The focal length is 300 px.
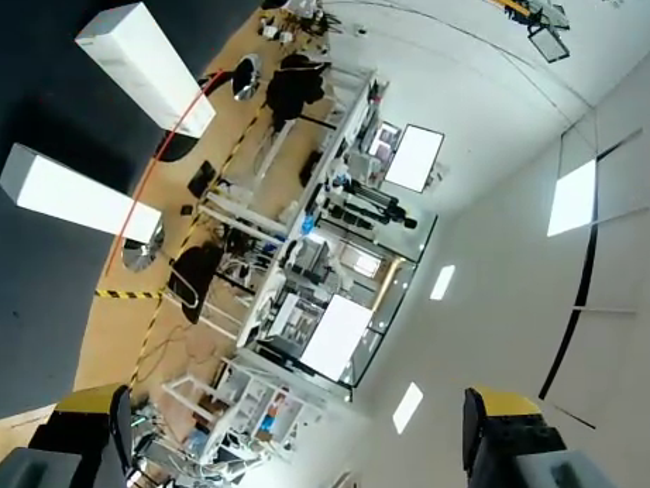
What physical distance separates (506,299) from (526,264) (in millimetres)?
379

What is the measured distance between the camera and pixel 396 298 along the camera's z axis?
590.6 centimetres

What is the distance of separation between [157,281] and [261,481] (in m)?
4.348

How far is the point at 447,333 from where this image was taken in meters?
3.391

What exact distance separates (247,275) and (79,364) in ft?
7.000

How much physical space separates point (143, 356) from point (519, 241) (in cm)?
370.0

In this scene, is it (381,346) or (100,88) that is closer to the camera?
(100,88)

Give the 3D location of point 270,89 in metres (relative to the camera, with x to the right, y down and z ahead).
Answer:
(-0.317, -0.958, 1.637)

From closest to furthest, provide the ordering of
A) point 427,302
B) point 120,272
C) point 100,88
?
point 100,88, point 120,272, point 427,302

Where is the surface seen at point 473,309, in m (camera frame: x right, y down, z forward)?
(1.702, 0.713, 3.035)

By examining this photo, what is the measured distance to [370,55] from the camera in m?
2.665

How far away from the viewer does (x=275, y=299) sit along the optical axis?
7.022 feet

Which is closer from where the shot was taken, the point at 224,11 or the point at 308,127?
the point at 224,11

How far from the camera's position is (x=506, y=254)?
279.5 centimetres

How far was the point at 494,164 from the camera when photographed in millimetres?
3369

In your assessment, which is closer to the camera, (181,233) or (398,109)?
(181,233)

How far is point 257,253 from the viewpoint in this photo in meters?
3.223

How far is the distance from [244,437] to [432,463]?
5.854ft

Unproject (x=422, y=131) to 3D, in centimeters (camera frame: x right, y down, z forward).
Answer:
(87.6, -99.9, 242.0)

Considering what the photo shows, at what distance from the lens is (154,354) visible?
2.160 metres

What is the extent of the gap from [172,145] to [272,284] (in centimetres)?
120.6

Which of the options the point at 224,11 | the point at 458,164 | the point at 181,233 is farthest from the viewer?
the point at 458,164

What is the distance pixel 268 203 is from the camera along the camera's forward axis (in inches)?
131.89
